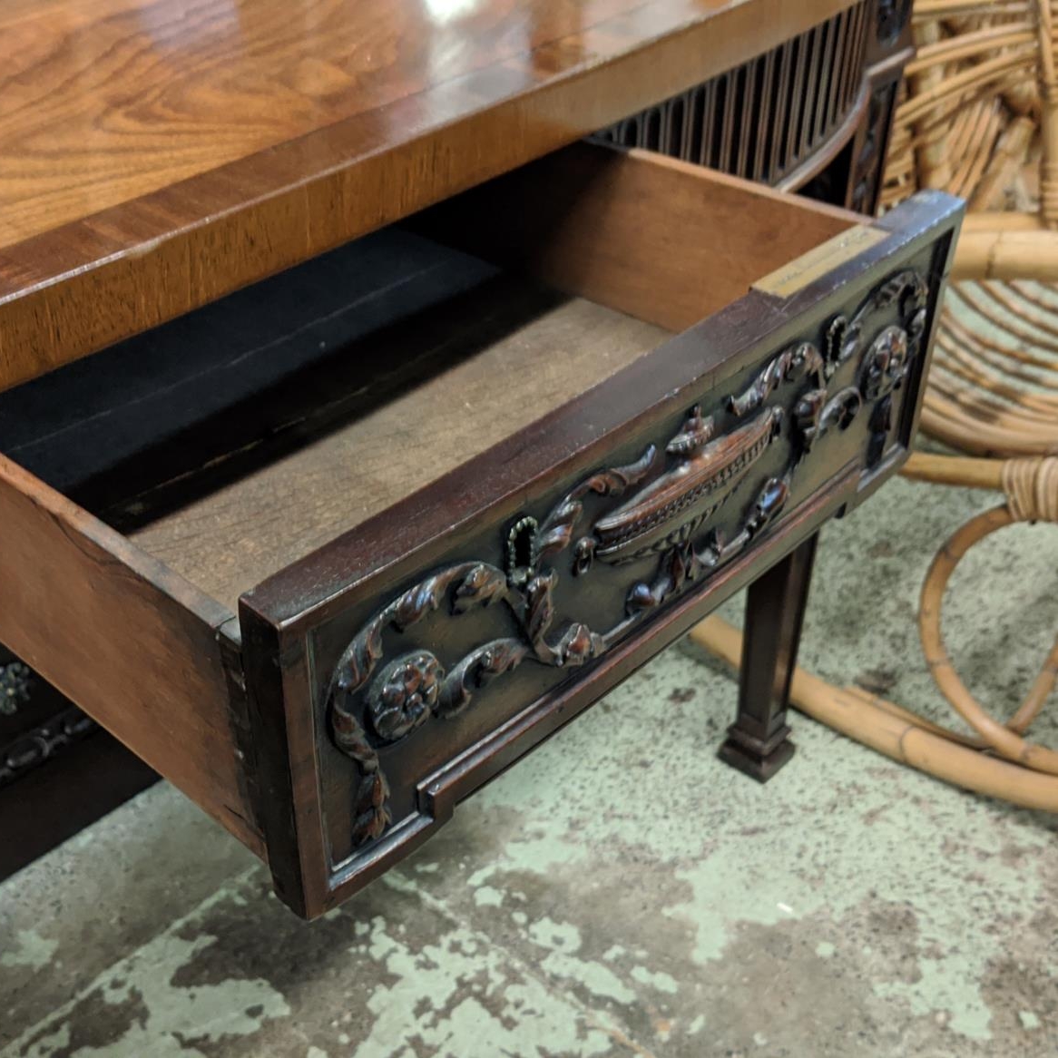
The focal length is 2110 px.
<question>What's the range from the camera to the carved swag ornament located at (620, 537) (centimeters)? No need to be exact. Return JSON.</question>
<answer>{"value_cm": 110}</answer>
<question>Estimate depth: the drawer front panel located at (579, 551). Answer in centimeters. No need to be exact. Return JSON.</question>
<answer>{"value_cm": 109}</answer>
